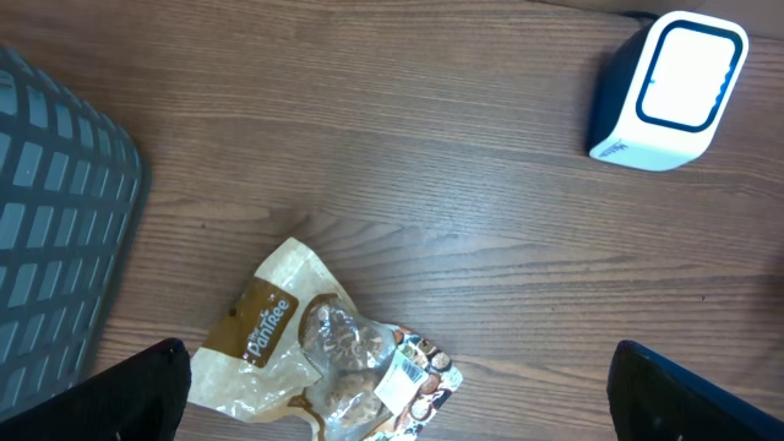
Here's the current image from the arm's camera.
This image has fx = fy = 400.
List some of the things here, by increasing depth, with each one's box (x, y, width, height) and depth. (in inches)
1. gray plastic basket: [0, 48, 149, 372], 10.7 in
2. white and blue device: [589, 11, 159, 161], 13.5 in
3. brown snack bag: [189, 239, 273, 202], 14.0 in

